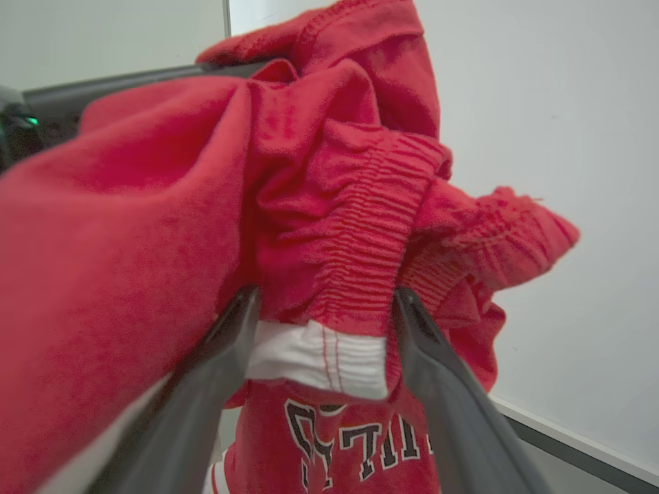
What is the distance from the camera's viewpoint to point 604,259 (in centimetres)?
50.5

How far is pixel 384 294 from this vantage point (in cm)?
9.2

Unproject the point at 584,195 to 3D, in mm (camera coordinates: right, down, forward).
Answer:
(386, -79, 506)

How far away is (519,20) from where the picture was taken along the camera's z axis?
0.509 metres

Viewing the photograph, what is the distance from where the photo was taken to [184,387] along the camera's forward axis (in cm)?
6.9

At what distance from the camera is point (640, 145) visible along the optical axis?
0.449 metres

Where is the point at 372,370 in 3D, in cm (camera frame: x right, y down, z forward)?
(1.2, 3.5, 9.2)

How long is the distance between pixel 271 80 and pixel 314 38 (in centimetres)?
1.9

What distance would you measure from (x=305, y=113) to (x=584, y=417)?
754 mm

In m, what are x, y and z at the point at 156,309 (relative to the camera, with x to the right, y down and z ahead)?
(-0.035, 0.012, 0.066)

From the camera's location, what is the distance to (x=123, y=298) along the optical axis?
6.0cm

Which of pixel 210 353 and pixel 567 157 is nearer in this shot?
pixel 210 353

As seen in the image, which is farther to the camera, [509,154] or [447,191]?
[509,154]

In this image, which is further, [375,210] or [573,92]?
[573,92]

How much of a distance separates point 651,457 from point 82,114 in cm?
83.7

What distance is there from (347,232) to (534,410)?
0.748m

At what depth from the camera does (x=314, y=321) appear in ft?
0.312

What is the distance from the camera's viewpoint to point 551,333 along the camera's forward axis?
1.908 ft

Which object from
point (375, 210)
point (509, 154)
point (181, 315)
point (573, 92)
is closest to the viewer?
point (181, 315)

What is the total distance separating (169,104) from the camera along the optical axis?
3.31 inches

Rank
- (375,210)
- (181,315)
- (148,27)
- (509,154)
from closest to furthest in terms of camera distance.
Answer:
(181,315), (375,210), (509,154), (148,27)

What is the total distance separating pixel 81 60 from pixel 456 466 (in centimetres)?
93.2

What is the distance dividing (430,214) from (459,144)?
58.4 centimetres
